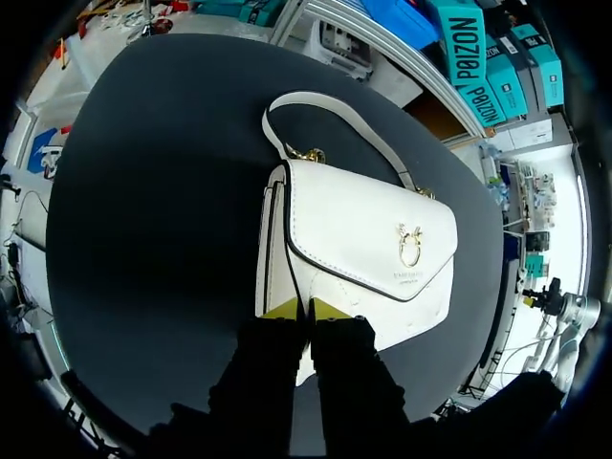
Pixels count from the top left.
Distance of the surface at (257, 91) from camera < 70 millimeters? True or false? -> false
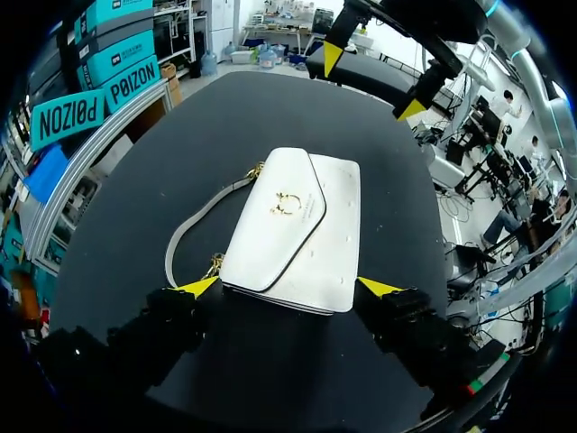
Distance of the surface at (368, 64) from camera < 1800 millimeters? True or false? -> true
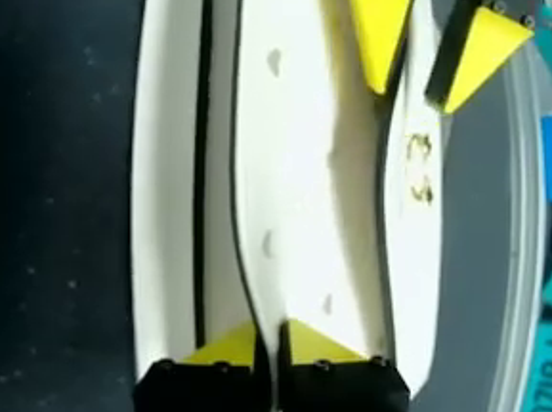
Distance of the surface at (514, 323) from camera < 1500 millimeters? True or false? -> true
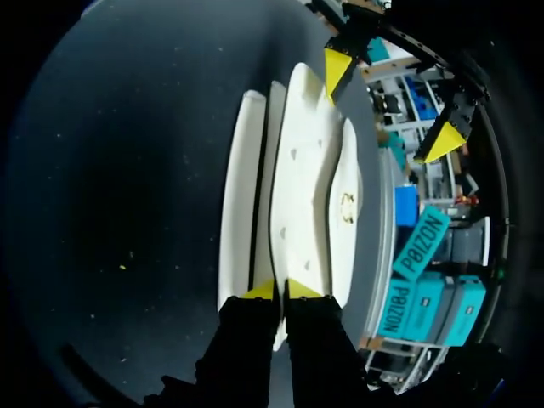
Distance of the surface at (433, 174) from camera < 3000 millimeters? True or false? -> true
